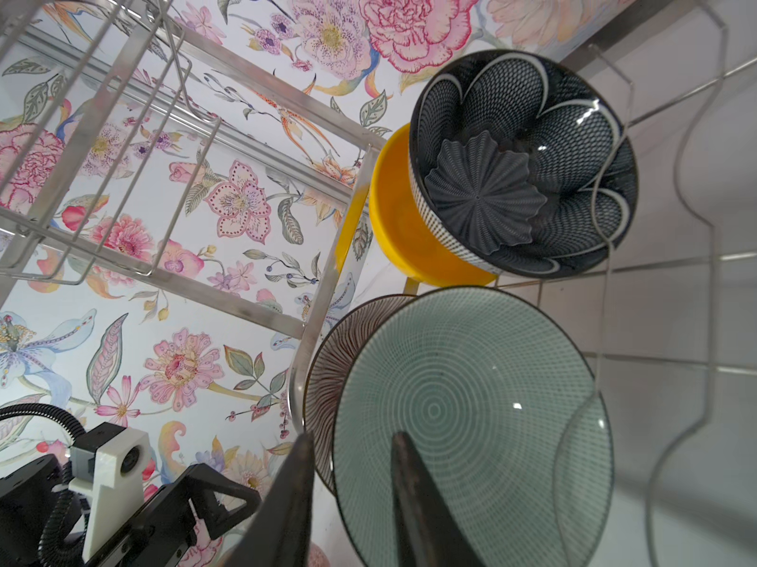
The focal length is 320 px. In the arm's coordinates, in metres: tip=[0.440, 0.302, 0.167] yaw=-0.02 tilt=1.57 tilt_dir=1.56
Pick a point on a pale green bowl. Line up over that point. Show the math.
Pale green bowl: pixel (471, 392)
Spot straight below the gripper: (598, 537)
Error right in the picture ≈ -0.002 m
Error up in the picture ≈ 0.052 m
Picture right, in the arm's axes = (cos(yaw), sin(yaw)) = (cos(-0.02), sin(-0.02)) = (1.000, -0.020)
Picture up, in the arm's axes = (-sin(yaw), cos(yaw)) = (0.020, 1.000)
Move = error right × picture right + error up × picture up = -0.002 × (1.000, -0.020) + 0.052 × (0.020, 1.000) = (-0.001, 0.052) m
Goal = tip + move = (0.440, 0.302) + (-0.001, 0.052) = (0.439, 0.354) m
Distance to move = √((-0.001)² + 0.052²) = 0.052 m
Lined up to begin with (within 0.02 m)? 0.052 ≥ 0.02, so no
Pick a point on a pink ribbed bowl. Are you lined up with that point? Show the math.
Pink ribbed bowl: pixel (323, 373)
Spot straight below the gripper: (598, 537)
Error right in the picture ≈ -0.040 m
Error up in the picture ≈ 0.068 m
Picture right, in the arm's axes = (cos(yaw), sin(yaw)) = (cos(-0.02), sin(-0.02)) = (1.000, -0.020)
Picture up, in the arm's axes = (-sin(yaw), cos(yaw)) = (0.020, 1.000)
Move = error right × picture right + error up × picture up = -0.040 × (1.000, -0.020) + 0.068 × (0.020, 1.000) = (-0.039, 0.069) m
Goal = tip + move = (0.440, 0.302) + (-0.039, 0.069) = (0.401, 0.371) m
Distance to move = √((-0.039)² + 0.069²) = 0.079 m
Lined up (within 0.02 m)? 0.079 ≥ 0.02, so no
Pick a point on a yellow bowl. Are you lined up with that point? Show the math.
Yellow bowl: pixel (397, 235)
Spot straight below the gripper: (598, 537)
Error right in the picture ≈ 0.030 m, after correcting for the viewing angle (in raw pixels, the point is left of the landing spot)
Error up in the picture ≈ 0.120 m
Picture right, in the arm's axes = (cos(yaw), sin(yaw)) = (cos(-0.02), sin(-0.02)) = (1.000, -0.020)
Picture up, in the arm's axes = (-sin(yaw), cos(yaw)) = (0.020, 1.000)
Move = error right × picture right + error up × picture up = 0.030 × (1.000, -0.020) + 0.120 × (0.020, 1.000) = (0.032, 0.119) m
Goal = tip + move = (0.440, 0.302) + (0.032, 0.119) = (0.472, 0.421) m
Distance to move = √(0.032² + 0.119²) = 0.123 m
Lined up (within 0.02 m)? 0.123 ≥ 0.02, so no
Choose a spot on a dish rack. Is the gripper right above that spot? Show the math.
Dish rack: pixel (328, 294)
Spot straight below the gripper: (598, 537)
Error right in the picture ≈ -0.039 m
Error up in the picture ≈ 0.142 m
Picture right, in the arm's axes = (cos(yaw), sin(yaw)) = (cos(-0.02), sin(-0.02)) = (1.000, -0.020)
Picture up, in the arm's axes = (-sin(yaw), cos(yaw)) = (0.020, 1.000)
Move = error right × picture right + error up × picture up = -0.039 × (1.000, -0.020) + 0.142 × (0.020, 1.000) = (-0.036, 0.143) m
Goal = tip + move = (0.440, 0.302) + (-0.036, 0.143) = (0.404, 0.445) m
Distance to move = √((-0.036)² + 0.143²) = 0.147 m
Lined up (within 0.02 m)? 0.147 ≥ 0.02, so no
